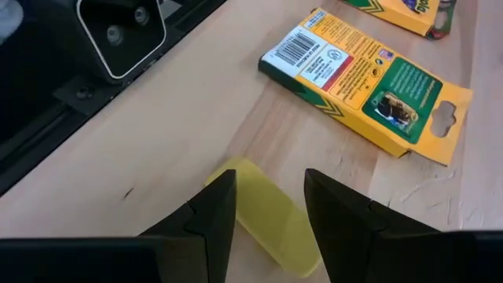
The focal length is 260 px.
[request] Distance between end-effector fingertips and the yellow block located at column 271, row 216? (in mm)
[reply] 15 mm
